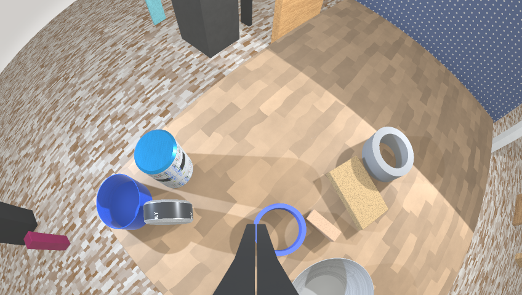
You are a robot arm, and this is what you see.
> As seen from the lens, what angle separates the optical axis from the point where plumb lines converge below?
~22°
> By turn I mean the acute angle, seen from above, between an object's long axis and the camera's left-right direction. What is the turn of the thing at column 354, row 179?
~62°
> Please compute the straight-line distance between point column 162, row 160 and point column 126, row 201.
~17 cm
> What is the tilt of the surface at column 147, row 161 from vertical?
~90°
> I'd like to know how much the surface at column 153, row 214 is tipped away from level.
~13°
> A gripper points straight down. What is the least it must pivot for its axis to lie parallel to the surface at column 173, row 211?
~57°
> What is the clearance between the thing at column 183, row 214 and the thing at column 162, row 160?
~3 cm
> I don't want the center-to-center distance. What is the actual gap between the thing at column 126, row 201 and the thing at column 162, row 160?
~3 cm
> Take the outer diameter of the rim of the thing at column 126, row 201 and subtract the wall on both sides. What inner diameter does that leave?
~10 cm
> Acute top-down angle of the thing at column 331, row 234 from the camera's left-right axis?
~42°
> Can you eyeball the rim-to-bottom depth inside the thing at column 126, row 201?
~5 cm
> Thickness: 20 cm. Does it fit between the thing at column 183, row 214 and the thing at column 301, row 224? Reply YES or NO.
NO
